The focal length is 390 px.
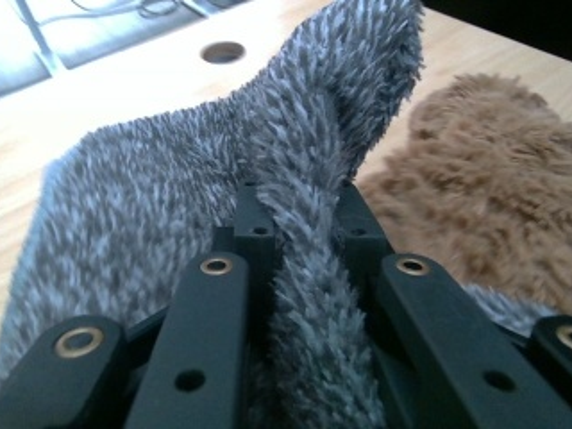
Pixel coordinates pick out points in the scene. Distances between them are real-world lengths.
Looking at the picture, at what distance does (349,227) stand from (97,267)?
0.228ft

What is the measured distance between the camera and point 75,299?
0.098 metres

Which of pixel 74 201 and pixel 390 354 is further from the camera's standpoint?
pixel 74 201

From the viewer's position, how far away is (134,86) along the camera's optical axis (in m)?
0.391

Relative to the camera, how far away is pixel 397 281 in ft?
0.239

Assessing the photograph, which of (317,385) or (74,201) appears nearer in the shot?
(317,385)

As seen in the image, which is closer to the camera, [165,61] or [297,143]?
[297,143]

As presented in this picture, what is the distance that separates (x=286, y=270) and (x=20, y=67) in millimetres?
2015

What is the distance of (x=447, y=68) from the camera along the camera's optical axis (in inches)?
15.77

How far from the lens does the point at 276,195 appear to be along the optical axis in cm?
9.5

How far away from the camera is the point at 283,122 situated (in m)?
0.102

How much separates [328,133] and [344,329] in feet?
0.164

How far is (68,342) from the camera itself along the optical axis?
0.197 ft

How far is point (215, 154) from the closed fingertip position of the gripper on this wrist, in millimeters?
47

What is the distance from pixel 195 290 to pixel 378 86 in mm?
85

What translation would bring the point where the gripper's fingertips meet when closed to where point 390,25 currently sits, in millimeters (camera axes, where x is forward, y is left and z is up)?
(7, -31, 51)

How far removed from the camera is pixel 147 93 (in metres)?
0.383

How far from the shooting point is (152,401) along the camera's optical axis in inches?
1.87

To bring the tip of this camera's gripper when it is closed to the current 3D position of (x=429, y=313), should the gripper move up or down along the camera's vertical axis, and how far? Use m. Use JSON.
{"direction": "down", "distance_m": 0.021}

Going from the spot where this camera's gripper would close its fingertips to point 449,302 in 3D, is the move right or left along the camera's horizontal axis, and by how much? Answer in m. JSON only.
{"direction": "right", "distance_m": 0.028}

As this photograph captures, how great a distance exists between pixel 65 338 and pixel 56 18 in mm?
2357

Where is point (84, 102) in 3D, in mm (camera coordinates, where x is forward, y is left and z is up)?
(375, 200, 111)

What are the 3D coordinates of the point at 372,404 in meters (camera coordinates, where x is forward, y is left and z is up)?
(0.070, -0.015, -0.034)

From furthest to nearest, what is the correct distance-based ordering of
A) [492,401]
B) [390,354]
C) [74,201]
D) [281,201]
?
[74,201] > [281,201] > [390,354] > [492,401]

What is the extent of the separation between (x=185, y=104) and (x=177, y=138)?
239 mm

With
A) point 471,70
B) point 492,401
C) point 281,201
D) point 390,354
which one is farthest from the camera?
point 471,70

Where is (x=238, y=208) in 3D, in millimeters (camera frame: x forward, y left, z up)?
(94, 12, 2)
